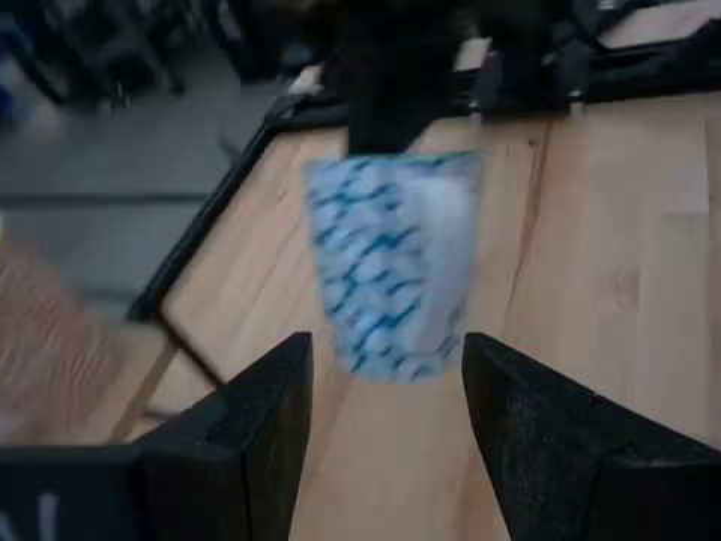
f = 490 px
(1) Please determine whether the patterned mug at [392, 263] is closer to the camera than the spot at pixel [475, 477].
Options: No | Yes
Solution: Yes
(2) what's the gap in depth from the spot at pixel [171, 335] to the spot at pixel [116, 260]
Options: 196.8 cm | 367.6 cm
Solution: 196.8 cm
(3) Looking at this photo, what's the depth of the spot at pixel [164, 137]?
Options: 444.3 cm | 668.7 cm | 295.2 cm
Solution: 295.2 cm
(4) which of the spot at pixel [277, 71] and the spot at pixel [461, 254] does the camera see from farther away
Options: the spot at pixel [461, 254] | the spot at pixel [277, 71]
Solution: the spot at pixel [277, 71]
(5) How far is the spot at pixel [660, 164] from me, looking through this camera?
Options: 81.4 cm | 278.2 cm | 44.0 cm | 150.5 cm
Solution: 44.0 cm
